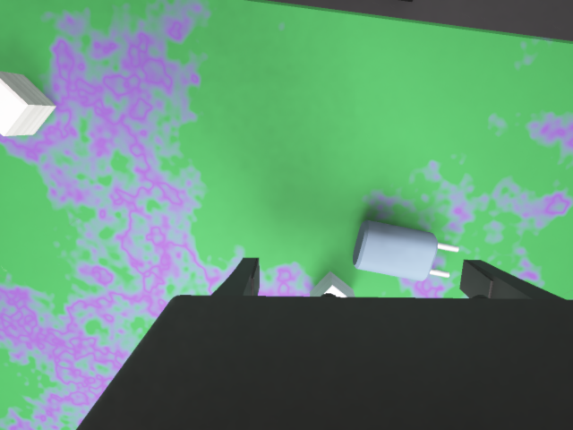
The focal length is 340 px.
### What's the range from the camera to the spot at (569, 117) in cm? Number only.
20.7

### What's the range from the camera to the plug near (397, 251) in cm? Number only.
21.4

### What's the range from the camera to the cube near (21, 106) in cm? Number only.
19.6

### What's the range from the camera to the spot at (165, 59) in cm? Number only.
20.9

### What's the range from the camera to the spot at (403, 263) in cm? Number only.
21.6

